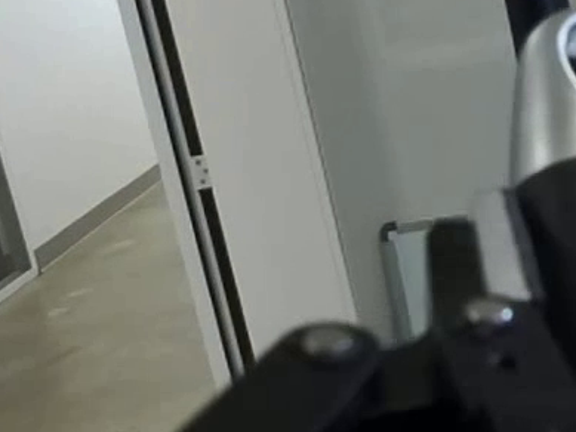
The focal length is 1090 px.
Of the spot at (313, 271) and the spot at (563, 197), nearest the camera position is the spot at (563, 197).
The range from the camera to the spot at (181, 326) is 363 cm.
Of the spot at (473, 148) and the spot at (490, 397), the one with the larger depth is the spot at (473, 148).
